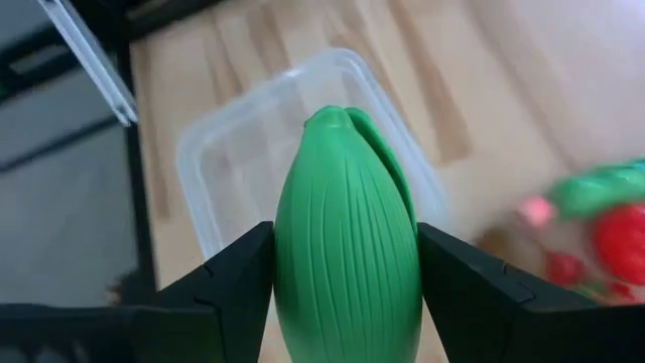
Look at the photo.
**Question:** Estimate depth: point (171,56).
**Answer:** 0.382 m

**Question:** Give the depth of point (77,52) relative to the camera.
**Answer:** 0.337 m

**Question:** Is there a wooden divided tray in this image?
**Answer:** No

